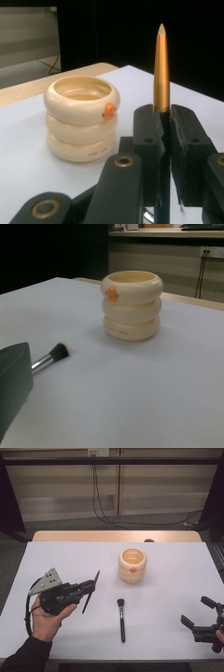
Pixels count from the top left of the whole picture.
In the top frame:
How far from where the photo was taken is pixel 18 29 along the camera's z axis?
5.182 feet

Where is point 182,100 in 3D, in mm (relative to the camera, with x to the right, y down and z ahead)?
(166, -27, 532)

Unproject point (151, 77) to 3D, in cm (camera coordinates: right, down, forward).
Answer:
(10.9, -9.3, 63.2)

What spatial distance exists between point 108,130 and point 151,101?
0.222 metres

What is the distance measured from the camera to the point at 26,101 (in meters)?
0.465

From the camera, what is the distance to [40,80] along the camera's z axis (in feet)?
1.955

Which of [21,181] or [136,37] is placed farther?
[136,37]

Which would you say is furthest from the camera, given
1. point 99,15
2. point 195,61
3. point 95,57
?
point 95,57

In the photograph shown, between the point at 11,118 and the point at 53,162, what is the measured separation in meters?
0.133

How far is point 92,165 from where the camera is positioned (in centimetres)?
33.5

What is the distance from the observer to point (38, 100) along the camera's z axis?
47.2cm

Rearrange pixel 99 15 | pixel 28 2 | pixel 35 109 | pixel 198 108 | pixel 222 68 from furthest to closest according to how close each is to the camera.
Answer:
pixel 99 15, pixel 28 2, pixel 222 68, pixel 198 108, pixel 35 109

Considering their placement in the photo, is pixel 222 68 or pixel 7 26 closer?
pixel 222 68

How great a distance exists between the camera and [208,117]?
1.563 ft

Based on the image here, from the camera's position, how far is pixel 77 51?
1522 mm

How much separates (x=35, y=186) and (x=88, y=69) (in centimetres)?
44.1

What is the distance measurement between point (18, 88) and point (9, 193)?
313 mm

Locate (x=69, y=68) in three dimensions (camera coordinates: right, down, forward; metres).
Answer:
(-0.270, -0.284, 1.555)

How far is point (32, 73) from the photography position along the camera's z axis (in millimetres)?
1944

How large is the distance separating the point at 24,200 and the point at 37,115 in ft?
0.588

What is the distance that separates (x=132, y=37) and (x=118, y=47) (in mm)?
148

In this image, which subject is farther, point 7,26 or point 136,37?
point 7,26

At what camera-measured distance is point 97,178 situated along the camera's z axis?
316mm
